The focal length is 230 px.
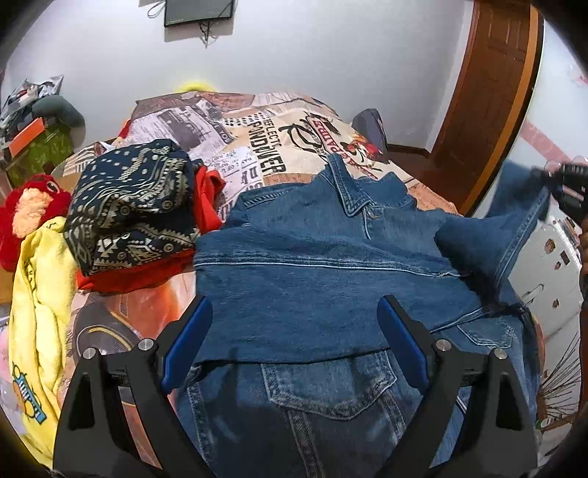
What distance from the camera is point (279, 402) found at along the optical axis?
130 mm

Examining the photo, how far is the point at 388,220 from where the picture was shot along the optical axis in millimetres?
343

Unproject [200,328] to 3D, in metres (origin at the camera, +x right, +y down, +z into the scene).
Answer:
(-0.044, 0.042, 0.092)

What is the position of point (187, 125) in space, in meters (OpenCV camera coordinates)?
(-0.281, -0.290, 0.489)

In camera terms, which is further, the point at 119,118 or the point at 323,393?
the point at 119,118

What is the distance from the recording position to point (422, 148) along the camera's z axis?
1.907 meters

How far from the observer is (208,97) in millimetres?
584

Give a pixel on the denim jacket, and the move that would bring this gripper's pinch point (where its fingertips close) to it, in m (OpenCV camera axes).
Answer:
(331, 272), offset (0.038, 0.002, 0.102)

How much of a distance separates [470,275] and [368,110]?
148.8cm

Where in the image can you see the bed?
(257, 147)

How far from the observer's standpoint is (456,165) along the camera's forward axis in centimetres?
156.8

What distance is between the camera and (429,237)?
1.080ft

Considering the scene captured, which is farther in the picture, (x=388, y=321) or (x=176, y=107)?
(x=176, y=107)

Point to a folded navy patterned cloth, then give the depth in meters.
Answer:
[132,206], 0.198 meters

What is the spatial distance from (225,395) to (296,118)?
60.8 centimetres

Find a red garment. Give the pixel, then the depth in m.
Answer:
(147, 272), 0.258 m

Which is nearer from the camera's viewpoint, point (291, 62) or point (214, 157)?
point (214, 157)

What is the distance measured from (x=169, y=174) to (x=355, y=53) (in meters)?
1.570

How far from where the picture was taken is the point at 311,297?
0.208m

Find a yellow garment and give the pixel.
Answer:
(40,294)

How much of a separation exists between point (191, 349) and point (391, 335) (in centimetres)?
8.8

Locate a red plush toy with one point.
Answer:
[29, 210]

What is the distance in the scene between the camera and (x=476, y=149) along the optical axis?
1.313m
